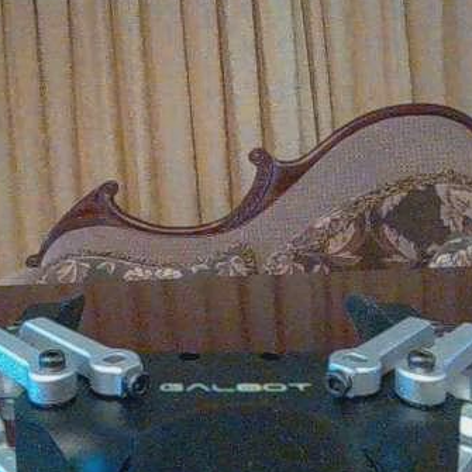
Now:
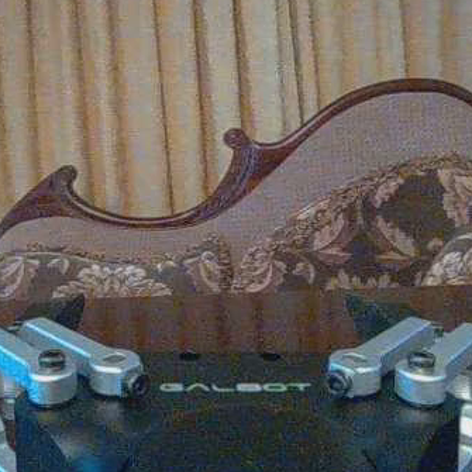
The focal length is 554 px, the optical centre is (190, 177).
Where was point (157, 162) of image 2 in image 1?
[186, 178]
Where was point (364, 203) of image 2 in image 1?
[372, 213]
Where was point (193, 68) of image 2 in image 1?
[219, 93]
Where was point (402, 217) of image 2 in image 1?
[405, 225]
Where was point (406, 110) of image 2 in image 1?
[409, 132]
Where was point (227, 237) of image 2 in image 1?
[253, 243]
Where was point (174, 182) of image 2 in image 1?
[203, 195]
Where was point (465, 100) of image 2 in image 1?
[463, 123]
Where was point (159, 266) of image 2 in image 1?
[193, 269]
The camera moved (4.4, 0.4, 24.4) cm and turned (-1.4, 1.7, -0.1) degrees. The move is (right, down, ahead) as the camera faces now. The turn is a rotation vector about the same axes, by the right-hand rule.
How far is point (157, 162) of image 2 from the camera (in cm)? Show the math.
Match in image 1: (186, 178)
Lens distortion: small
Corrected for the turn = (186, 178) rotated by (1.4, -1.7, 0.1) degrees = (170, 164)
Shift in x = 170 - 157 = 13 px
Pixels from centre = 170 - 190 = -20 px
Depth = (focal length * move right - pixels from centre * move ahead) / shift = (554 * 4.4 - (-20) * 24.4) / 13 = (2437.6 - (-488)) / 13 = 2925.6 / 13 = 225.0 cm
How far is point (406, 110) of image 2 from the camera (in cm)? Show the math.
Match in image 1: (409, 132)
Lens distortion: small
Corrected for the turn = (409, 132) rotated by (1.4, -1.7, 0.1) degrees = (391, 119)
Shift in x = 391 - 406 = -15 px
Pixels from centre = 391 - 190 = 201 px
Depth = (focal length * move right - pixels from centre * move ahead) / shift = (554 * 4.4 - 201 * 24.4) / (-15) = (2437.6 - 4904.4) / (-15) = -2466.8 / (-15) = 164.5 cm
